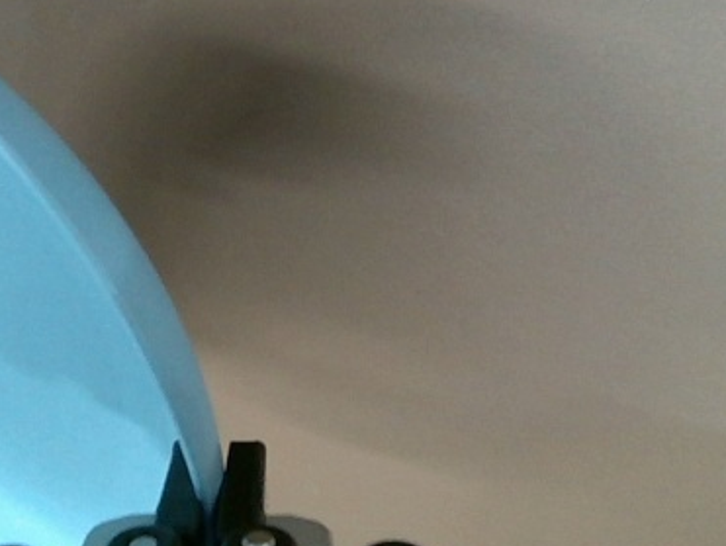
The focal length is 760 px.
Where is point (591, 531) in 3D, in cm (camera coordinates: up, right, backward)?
(-11.4, 10.0, -36.1)

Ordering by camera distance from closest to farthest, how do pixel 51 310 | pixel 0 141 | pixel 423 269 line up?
pixel 0 141 → pixel 51 310 → pixel 423 269

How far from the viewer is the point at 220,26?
9.94 inches

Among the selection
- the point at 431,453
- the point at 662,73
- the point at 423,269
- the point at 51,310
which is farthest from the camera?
the point at 431,453

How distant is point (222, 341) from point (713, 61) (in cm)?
21.7

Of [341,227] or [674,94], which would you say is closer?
[674,94]

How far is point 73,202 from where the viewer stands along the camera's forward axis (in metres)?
0.135

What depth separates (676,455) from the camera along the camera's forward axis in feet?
1.073

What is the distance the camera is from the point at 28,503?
0.219 meters

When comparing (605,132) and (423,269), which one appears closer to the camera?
(605,132)

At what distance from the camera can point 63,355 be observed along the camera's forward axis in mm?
187

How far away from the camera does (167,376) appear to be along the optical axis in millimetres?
138

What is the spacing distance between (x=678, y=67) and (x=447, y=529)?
24.0 cm

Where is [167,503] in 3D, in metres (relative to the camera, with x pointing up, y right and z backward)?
(-0.040, -0.034, -0.133)

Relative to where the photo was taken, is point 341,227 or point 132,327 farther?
point 341,227

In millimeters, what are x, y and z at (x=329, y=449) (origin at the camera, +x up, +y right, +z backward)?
(-82, -17, -363)

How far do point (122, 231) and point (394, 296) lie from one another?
172 millimetres

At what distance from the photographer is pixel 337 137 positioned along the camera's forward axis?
270 mm

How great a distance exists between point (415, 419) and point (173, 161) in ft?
0.504

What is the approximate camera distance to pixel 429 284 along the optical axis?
299 mm

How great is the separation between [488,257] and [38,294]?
166 mm

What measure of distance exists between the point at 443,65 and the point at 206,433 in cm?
15.3

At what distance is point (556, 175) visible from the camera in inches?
10.42
